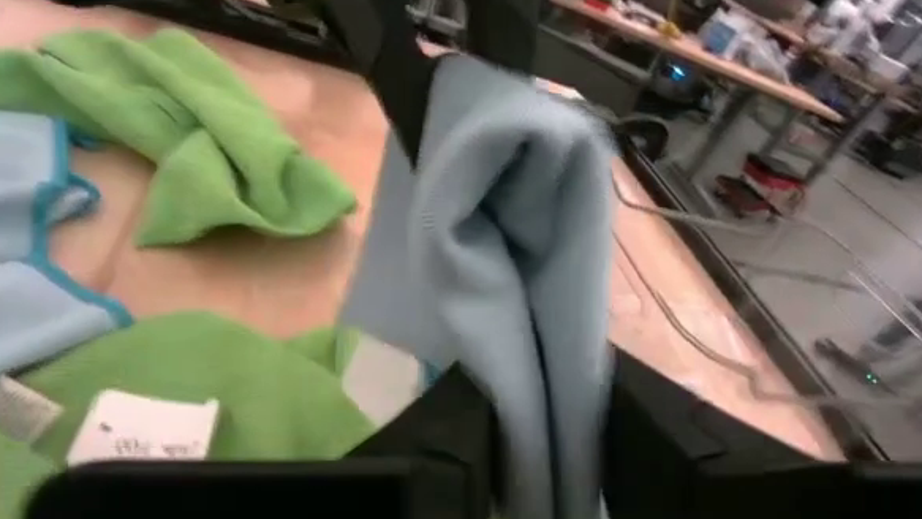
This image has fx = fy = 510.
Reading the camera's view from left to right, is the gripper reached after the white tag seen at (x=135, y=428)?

Yes.

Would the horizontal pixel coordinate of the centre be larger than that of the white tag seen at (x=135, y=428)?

Yes.

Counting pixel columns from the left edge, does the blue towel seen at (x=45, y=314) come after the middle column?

No.

